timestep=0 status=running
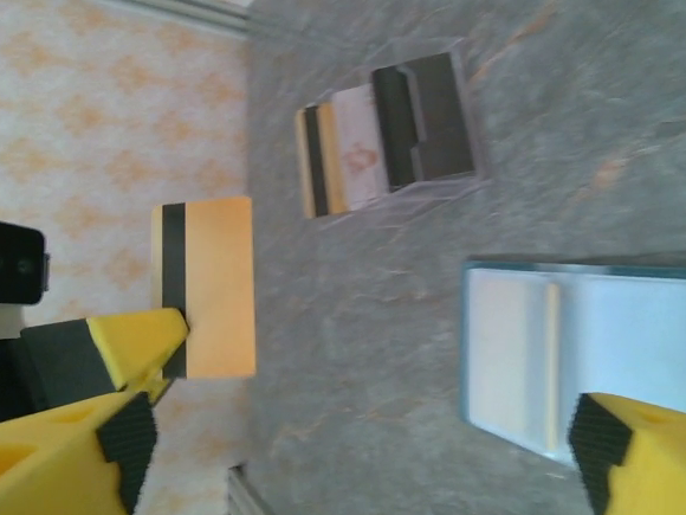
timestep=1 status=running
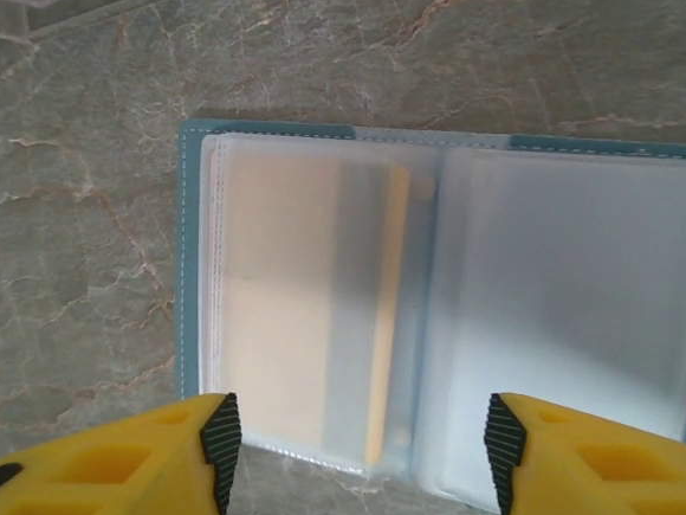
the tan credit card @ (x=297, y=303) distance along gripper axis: 4cm
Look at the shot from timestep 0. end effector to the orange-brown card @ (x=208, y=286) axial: 12cm
